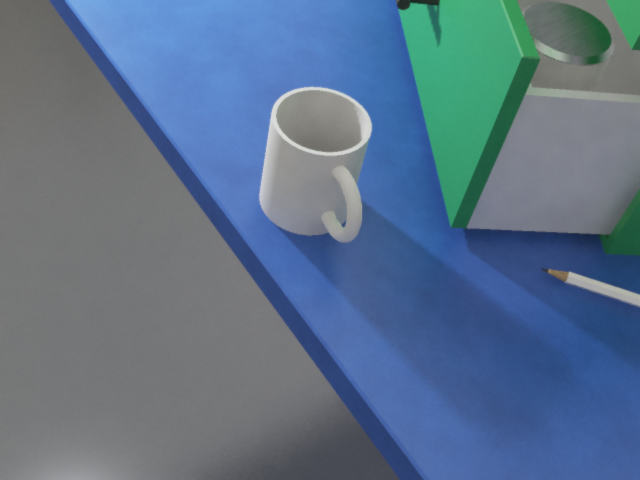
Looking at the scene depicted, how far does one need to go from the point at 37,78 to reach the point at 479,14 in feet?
4.383

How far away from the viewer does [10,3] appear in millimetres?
1850

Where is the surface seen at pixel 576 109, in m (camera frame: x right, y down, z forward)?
(0.165, -0.084, 0.537)

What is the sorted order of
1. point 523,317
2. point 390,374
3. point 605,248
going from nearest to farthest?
point 390,374
point 523,317
point 605,248

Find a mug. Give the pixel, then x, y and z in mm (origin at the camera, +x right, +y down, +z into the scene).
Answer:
(311, 175), at (-6, -43, 555)

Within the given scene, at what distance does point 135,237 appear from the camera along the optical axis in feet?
4.847

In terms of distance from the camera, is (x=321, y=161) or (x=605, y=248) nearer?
(x=321, y=161)

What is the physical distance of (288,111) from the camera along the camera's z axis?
587 mm

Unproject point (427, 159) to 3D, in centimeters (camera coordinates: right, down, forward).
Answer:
(8.7, -6.5, 67.3)

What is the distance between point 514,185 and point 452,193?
4.7cm

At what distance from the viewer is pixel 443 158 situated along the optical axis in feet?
2.093

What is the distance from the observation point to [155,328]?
1.361 m

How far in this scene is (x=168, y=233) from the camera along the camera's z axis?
1495 millimetres

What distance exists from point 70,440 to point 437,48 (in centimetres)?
84.2

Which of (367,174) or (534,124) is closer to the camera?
(534,124)

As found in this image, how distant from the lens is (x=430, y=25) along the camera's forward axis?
2.250ft

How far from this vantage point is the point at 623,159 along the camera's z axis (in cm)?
57.6

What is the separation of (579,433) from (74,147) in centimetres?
127.7
